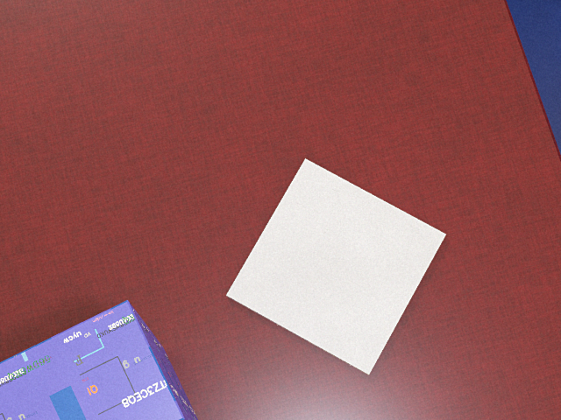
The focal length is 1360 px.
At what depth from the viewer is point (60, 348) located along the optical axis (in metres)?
0.615

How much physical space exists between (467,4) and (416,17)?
32mm

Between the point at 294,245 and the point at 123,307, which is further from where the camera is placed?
the point at 294,245

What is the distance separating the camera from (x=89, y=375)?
61.2 cm

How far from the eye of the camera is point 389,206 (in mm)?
794

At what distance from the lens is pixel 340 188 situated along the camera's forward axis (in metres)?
0.797

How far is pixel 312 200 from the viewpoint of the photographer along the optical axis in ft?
2.611

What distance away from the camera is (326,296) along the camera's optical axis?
783 millimetres

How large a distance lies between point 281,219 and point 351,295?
6.0 cm

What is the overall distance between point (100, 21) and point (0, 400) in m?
0.297

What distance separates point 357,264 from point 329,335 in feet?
0.146

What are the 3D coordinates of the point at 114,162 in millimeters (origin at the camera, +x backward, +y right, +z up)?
(-808, -98, 28)

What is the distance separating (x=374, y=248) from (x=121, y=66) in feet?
0.620

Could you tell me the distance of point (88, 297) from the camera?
0.789m

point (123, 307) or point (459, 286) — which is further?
point (459, 286)

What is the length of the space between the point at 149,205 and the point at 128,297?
5.6 centimetres

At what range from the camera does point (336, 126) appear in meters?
0.811

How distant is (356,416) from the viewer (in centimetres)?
77.1

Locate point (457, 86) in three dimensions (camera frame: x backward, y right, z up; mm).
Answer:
(-816, 106, 74)

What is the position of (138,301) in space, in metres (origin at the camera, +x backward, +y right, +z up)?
(-0.788, -0.082, -0.053)
